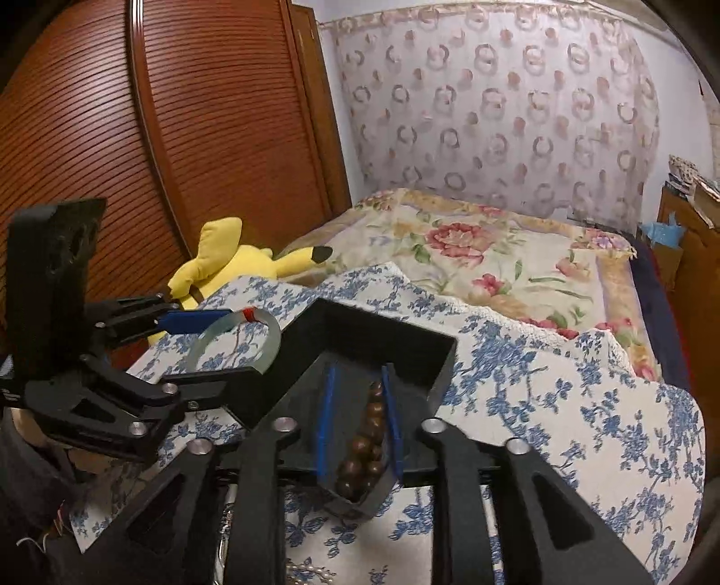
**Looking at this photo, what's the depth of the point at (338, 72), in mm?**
Approx. 1607 millimeters.

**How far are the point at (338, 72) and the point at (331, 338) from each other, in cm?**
Approx. 228.3 centimeters.

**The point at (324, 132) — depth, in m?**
Approx. 1.208 meters.

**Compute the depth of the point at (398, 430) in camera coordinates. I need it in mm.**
Approx. 79 millimeters.

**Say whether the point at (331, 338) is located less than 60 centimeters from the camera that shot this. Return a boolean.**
True

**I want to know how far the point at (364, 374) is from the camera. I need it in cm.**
Approx. 24.1 centimeters.

